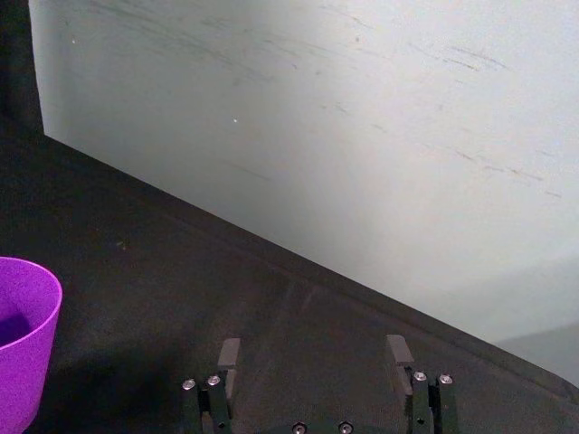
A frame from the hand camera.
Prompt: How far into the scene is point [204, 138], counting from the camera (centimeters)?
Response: About 73.4 centimeters from the camera.

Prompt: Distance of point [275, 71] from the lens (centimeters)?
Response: Depth: 64.1 centimeters.

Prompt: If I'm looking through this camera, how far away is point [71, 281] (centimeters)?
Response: Estimated at 28.6 centimeters.

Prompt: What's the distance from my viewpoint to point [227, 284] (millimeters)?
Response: It's about 338 millimeters away.

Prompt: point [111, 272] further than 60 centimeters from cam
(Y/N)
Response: N.

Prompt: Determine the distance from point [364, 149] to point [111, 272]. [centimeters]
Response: Roughly 47.3 centimeters.

